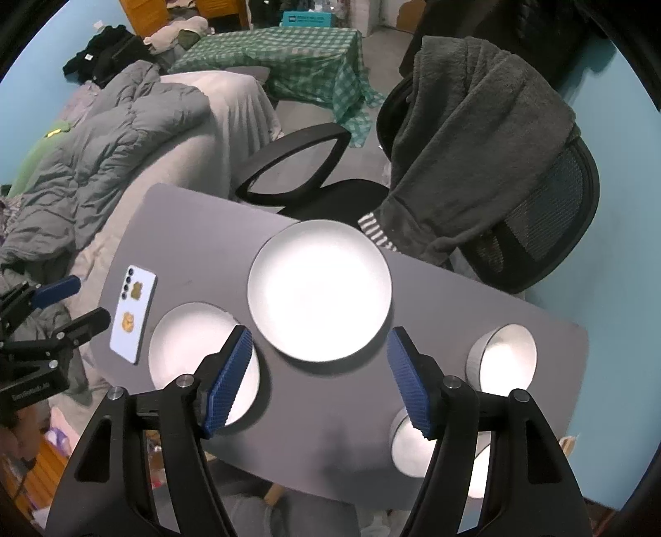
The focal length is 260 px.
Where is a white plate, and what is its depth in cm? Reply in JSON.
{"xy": [320, 286], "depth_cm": 31.7}
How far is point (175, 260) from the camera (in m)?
0.348
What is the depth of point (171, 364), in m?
0.297
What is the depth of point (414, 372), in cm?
8.1
